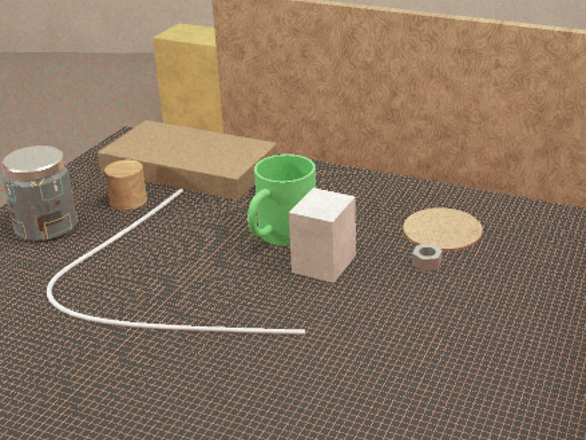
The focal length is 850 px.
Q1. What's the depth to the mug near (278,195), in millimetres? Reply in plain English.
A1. The mug near (278,195) has a depth from the camera of 1036 mm.

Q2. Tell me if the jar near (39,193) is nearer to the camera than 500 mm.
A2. no

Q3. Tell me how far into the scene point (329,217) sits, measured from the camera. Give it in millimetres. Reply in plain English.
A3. The image puts point (329,217) at a depth of 961 mm.

